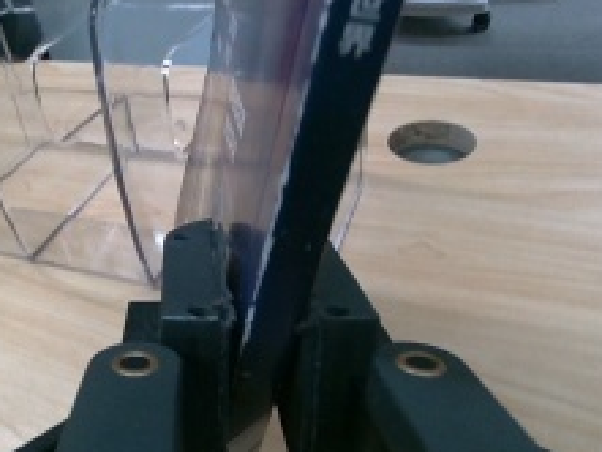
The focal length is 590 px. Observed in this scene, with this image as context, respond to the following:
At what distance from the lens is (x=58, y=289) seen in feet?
0.958

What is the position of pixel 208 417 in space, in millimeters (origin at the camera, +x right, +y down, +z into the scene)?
(-13, 26, 79)

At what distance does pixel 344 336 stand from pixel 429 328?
0.637 ft

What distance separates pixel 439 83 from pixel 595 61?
144.6cm

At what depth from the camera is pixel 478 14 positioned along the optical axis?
1.868 m

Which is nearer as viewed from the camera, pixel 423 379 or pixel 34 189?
pixel 423 379

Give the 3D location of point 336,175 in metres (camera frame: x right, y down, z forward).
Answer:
(0.003, -0.005, 0.065)

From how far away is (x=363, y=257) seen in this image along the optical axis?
301mm

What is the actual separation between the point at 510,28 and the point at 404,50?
0.311m

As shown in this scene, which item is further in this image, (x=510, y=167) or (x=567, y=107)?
(x=567, y=107)

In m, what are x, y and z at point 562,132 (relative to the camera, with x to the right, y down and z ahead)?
(0.147, -0.054, 0.373)

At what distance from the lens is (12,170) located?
1.250 ft

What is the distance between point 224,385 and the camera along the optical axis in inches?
3.10

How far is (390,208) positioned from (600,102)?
160mm

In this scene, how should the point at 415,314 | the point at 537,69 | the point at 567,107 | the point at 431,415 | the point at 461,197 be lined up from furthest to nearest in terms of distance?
the point at 537,69
the point at 567,107
the point at 461,197
the point at 415,314
the point at 431,415

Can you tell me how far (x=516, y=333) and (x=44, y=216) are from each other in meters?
0.258

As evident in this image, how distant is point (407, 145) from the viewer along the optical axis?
375 mm

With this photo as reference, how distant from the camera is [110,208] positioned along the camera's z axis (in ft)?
1.132

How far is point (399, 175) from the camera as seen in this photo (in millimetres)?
350

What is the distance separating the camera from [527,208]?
1.054 ft

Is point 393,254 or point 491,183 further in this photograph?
point 491,183

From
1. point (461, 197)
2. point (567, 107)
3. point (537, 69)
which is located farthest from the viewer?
point (537, 69)
